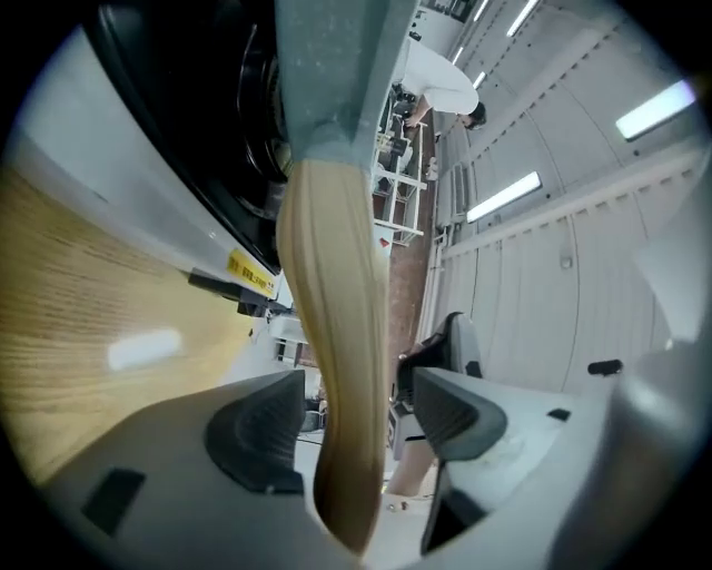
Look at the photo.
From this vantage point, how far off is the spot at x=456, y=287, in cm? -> Approximately 271 cm.
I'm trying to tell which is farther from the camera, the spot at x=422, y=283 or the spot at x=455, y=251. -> The spot at x=422, y=283.
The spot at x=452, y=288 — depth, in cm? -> Approximately 283 cm.
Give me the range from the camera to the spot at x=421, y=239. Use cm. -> Approximately 318 cm.
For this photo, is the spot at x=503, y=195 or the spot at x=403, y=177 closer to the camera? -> The spot at x=503, y=195.
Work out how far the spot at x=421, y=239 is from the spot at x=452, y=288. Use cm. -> Approximately 114 cm.
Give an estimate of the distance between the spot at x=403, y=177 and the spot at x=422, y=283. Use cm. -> Approximately 197 cm.
